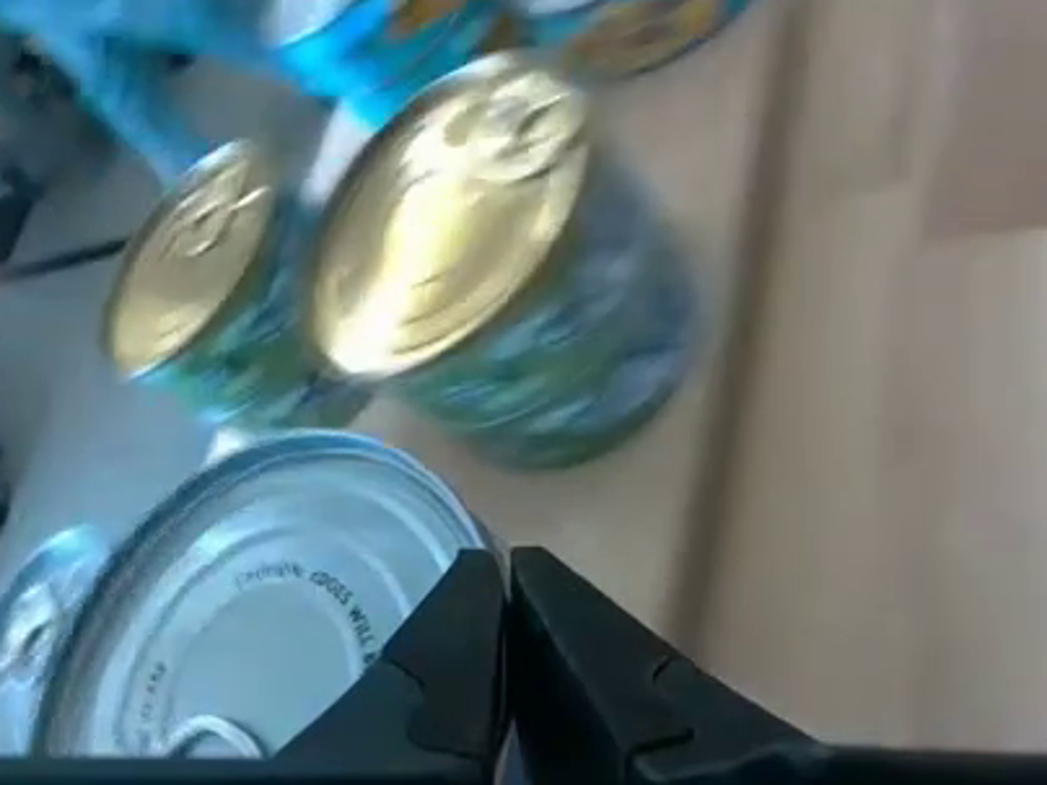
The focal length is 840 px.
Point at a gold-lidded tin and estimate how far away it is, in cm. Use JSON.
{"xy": [504, 296], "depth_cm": 17.1}
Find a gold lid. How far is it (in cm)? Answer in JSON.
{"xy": [452, 205], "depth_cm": 19.1}
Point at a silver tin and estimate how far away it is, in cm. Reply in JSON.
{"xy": [37, 607], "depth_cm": 24.3}
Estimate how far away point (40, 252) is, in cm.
336.5
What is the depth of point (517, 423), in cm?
20.4
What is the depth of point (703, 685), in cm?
6.9
